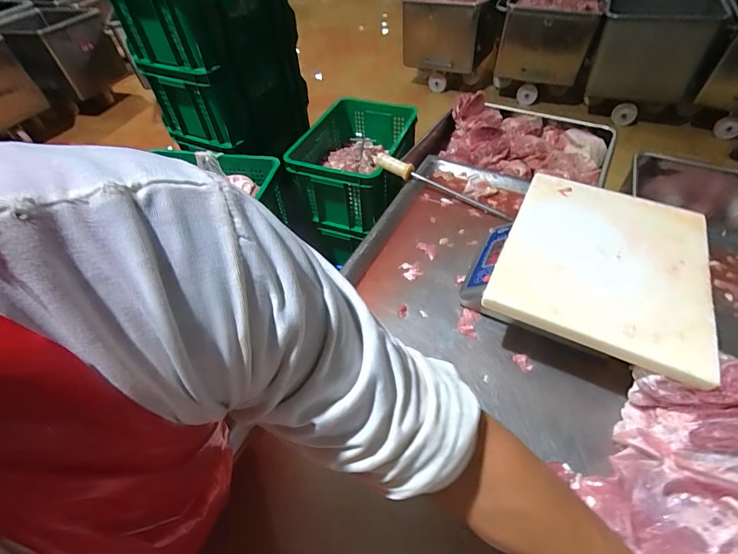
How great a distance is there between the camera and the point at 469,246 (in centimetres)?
81.2

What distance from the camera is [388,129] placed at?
5.146 feet

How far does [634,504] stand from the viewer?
1.474 ft

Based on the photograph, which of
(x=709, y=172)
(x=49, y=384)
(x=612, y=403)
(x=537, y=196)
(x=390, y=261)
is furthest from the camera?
(x=709, y=172)

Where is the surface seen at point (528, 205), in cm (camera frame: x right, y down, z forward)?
(30.0, -13.5, 66.2)

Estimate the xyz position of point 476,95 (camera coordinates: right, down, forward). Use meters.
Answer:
(0.480, -0.807, 1.573)

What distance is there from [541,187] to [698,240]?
0.268m

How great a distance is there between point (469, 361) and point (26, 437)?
1.922 ft

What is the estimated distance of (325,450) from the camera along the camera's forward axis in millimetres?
219

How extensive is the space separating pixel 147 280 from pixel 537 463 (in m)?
0.292

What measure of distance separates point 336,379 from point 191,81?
1303mm

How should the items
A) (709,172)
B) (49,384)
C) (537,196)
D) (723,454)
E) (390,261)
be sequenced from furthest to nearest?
(709,172) → (390,261) → (537,196) → (723,454) → (49,384)

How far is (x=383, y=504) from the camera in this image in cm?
50.4

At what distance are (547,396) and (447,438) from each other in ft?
1.439

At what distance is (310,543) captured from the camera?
1.620 feet

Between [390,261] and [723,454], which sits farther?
[390,261]

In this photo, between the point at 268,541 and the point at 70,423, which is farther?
the point at 268,541

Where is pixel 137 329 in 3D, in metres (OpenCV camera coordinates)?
(-0.088, 0.020, 0.138)

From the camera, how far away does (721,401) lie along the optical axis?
452 millimetres

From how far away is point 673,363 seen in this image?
46.1 cm

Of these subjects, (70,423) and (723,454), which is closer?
(70,423)

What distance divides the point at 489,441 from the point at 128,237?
0.268 metres

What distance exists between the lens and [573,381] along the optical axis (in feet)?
1.952
